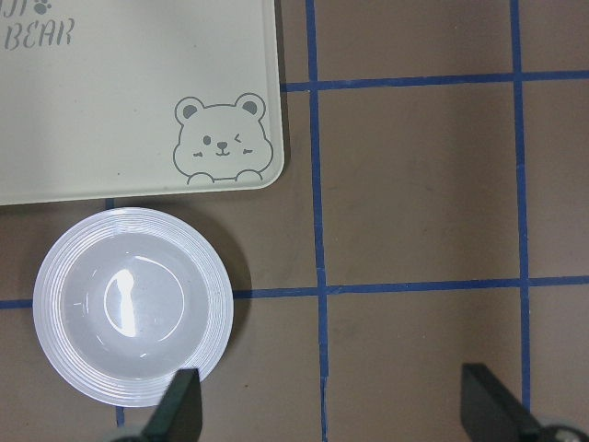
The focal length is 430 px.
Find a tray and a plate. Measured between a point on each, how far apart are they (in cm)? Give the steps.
Tray: pixel (121, 111), depth ≈ 49.2 cm
Plate: pixel (134, 306), depth ≈ 49.7 cm
Gap across the image ≈ 22.6 cm
Depth gap = 49.7 - 49.2 = 0.5 cm
Distance = √(gap across the image² + depth gap²) = √(22.6² + 0.5²) = 22.6 cm
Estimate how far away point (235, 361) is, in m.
0.505
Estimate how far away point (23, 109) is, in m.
0.491
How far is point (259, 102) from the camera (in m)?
0.491
